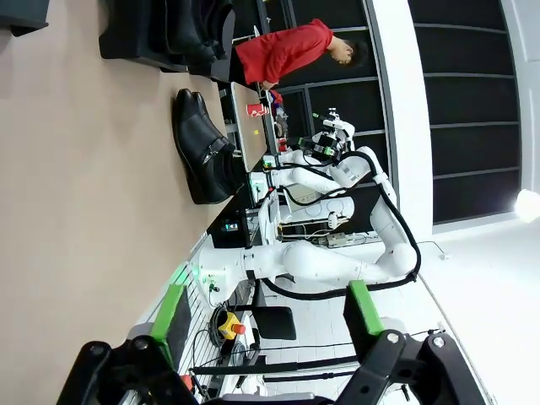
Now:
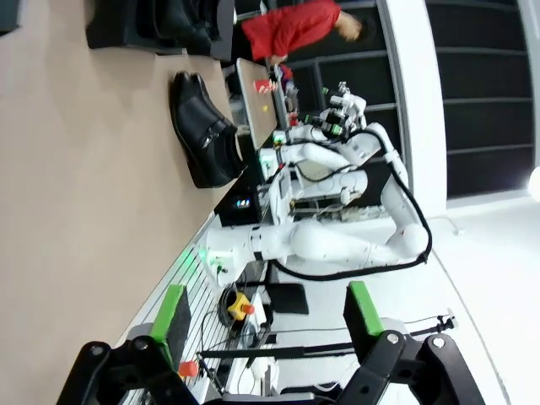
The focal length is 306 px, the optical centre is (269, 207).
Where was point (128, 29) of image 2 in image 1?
[141, 42]
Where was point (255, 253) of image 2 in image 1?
[247, 272]
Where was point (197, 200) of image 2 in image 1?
[196, 215]
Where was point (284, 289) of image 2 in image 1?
[271, 314]
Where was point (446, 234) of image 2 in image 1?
[433, 258]
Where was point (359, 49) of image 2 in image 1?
[349, 75]
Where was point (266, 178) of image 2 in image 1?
[256, 201]
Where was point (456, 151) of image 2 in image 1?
[442, 176]
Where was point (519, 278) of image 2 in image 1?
[506, 299]
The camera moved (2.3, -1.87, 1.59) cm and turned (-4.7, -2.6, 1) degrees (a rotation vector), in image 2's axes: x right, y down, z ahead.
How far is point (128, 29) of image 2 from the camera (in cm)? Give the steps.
Same point in image 1: (141, 42)
Lens distortion: too large to triangulate
Estimated depth ~ 34.5 cm
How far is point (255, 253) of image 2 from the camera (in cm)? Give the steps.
Same point in image 1: (247, 272)
Lens distortion: small
Corrected for the turn = (247, 272) rotated by (4.7, 2.6, -1) degrees = (262, 246)
Disparity in x = 262 - 255 = 7 px, too small to triangulate
Estimated depth ~ 97.0 cm
